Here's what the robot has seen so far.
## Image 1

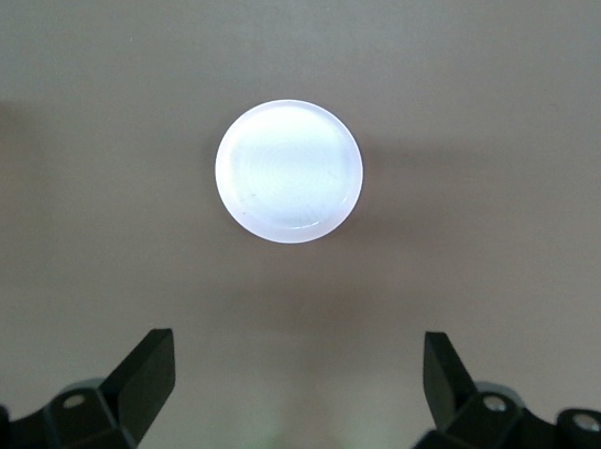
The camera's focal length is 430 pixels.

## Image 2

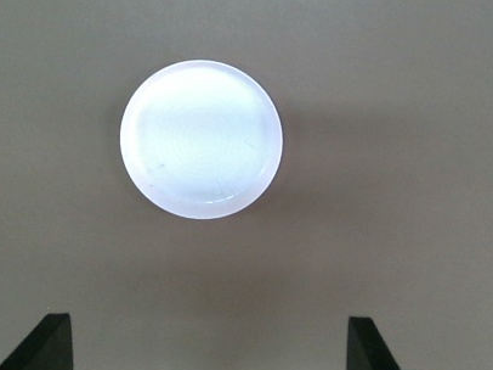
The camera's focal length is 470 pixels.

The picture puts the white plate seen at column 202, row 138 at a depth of 551 millimeters.
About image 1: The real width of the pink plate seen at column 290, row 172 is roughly 188 millimeters.
